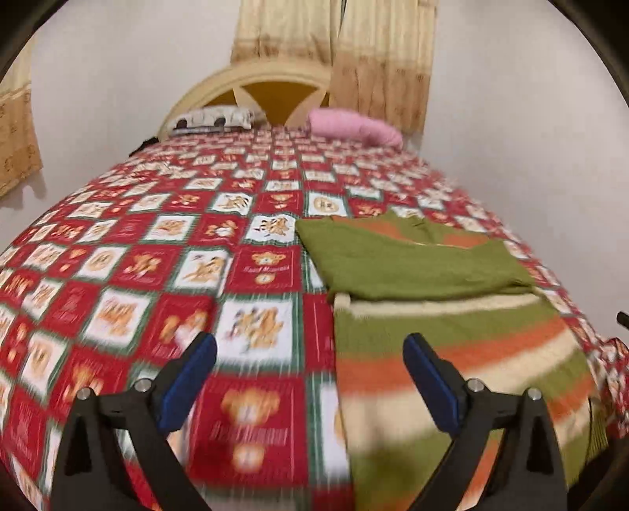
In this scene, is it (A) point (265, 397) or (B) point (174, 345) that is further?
(B) point (174, 345)

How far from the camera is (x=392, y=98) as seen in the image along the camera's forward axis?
4.383 feet

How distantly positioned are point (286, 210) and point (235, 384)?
308 mm

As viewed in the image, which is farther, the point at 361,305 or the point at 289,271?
the point at 289,271

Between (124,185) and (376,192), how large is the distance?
2.187 feet

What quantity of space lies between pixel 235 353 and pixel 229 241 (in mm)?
182

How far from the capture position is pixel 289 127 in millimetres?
1414

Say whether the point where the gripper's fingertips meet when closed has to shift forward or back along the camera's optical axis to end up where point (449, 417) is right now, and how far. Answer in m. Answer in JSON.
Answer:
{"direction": "back", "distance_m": 0.069}

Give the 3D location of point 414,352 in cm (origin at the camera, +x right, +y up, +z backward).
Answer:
(5.1, -4.0, -10.1)

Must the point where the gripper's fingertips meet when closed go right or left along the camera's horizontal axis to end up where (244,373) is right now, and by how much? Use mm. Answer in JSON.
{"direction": "left", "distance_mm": 51}

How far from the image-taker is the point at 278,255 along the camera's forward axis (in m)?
0.310

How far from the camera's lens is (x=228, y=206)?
1.349 feet

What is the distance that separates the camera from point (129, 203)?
0.409m

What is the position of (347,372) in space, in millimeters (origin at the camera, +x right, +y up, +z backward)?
(32, -82, -177)

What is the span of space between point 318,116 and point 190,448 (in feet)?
4.576

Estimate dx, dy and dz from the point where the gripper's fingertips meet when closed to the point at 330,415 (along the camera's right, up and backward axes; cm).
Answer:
(1.7, -7.6, -2.6)

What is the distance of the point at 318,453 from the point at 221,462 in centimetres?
6.8

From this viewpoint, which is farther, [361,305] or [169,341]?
[361,305]

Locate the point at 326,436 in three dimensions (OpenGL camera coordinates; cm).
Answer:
(1.3, -12.2, -14.3)

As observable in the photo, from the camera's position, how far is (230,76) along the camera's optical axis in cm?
120.9

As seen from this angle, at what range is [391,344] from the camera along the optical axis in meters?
0.201

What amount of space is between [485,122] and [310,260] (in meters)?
2.048

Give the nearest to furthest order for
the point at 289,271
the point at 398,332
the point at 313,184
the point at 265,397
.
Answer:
the point at 265,397 < the point at 398,332 < the point at 289,271 < the point at 313,184

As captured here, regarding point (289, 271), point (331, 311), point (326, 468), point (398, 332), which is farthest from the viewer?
point (289, 271)

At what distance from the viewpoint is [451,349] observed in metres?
0.200

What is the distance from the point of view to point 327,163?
0.707 meters

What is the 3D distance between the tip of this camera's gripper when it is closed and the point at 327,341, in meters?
0.088
